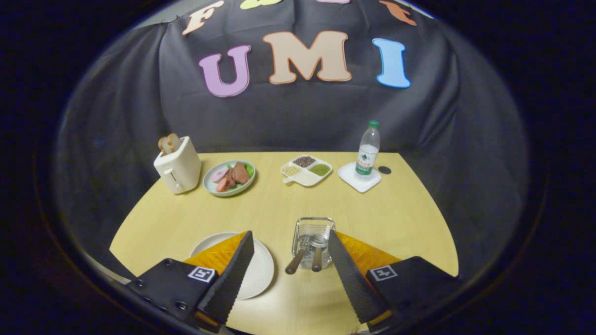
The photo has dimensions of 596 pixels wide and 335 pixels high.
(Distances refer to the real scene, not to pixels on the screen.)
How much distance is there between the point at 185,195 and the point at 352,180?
0.628 m

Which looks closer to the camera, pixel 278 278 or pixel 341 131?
pixel 278 278

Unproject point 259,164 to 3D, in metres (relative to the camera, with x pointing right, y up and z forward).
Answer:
(-0.168, 0.016, 0.682)

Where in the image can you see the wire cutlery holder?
[313,236]

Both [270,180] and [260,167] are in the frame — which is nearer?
[270,180]

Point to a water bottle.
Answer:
(368, 150)

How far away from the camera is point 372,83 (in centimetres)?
53.6

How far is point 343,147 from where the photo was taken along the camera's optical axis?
0.751 meters

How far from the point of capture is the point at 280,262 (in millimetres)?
297

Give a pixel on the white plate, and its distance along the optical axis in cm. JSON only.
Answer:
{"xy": [262, 273], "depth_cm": 26.5}

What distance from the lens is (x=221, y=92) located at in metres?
0.624

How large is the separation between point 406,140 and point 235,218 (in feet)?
2.674

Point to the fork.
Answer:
(297, 259)

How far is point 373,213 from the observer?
407mm

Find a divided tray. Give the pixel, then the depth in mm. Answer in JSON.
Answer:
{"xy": [305, 170], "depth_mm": 593}

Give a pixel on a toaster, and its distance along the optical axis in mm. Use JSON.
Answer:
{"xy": [177, 164], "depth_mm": 447}

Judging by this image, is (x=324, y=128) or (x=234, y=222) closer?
(x=234, y=222)

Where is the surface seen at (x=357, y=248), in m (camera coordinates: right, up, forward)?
(0.047, -0.072, 0.105)

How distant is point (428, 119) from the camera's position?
54.4 centimetres

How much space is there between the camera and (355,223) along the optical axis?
38.4cm

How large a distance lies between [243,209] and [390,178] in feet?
1.719

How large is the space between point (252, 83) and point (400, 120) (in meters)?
0.685

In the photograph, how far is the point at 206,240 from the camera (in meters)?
0.307
